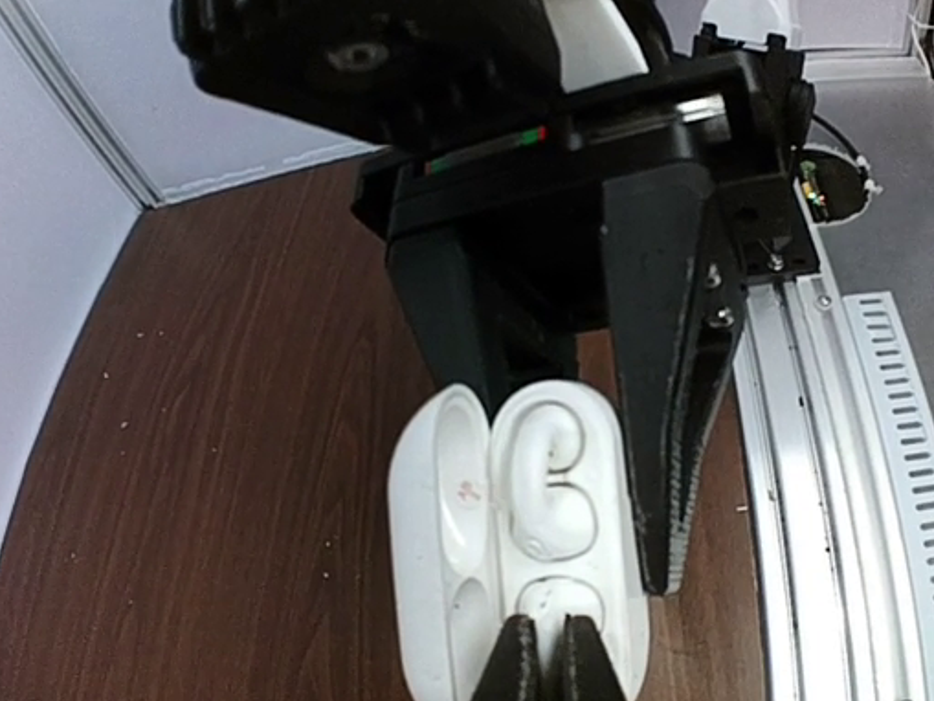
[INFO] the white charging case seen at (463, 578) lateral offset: 1.4 centimetres left
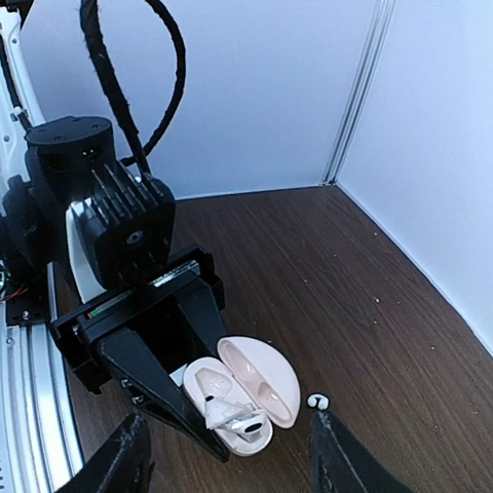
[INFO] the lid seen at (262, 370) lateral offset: 1.3 centimetres right
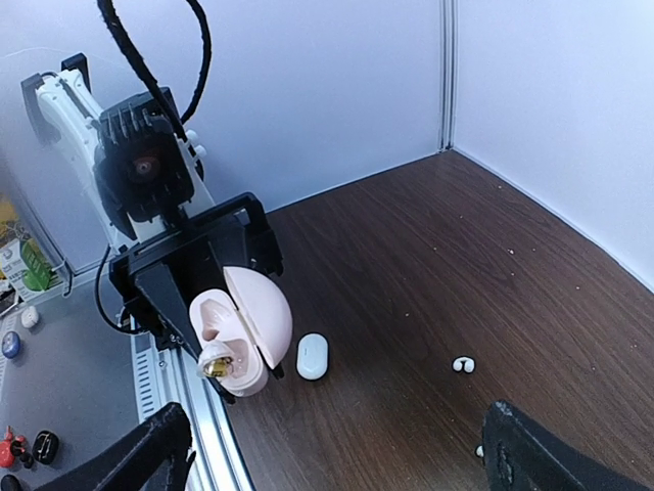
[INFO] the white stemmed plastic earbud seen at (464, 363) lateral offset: 17.2 centimetres right
